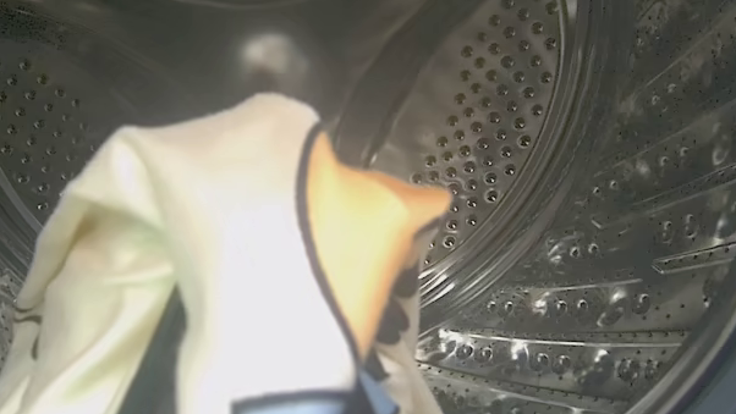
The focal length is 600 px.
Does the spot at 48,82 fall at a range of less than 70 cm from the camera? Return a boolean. true
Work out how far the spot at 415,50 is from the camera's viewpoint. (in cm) 45.5 cm or so.
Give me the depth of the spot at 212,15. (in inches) Maybe 16.2 in.
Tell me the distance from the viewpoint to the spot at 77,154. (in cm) The camera is 41.7 cm from the spot at 77,154.
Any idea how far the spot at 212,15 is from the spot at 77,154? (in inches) Close to 5.6 in.
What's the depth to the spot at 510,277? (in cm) Approximately 51.3 cm.
